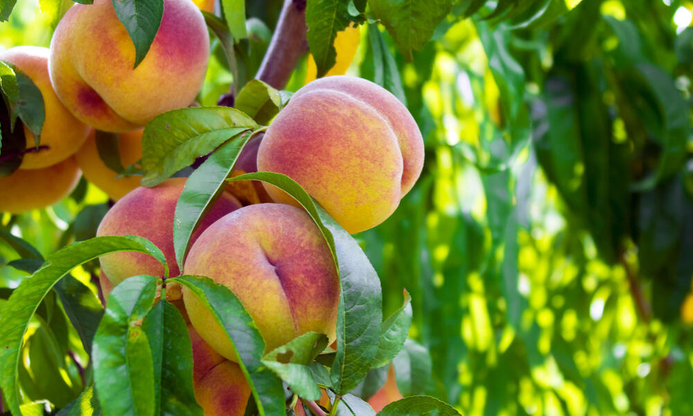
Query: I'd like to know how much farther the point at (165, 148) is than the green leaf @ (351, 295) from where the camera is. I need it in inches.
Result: Roughly 2.8 inches
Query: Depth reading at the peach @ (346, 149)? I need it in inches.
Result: Roughly 16.7 inches
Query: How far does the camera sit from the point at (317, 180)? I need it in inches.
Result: Roughly 16.6 inches
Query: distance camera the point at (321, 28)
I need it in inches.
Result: Roughly 19.1 inches
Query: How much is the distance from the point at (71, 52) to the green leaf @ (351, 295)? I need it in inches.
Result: Roughly 8.0 inches
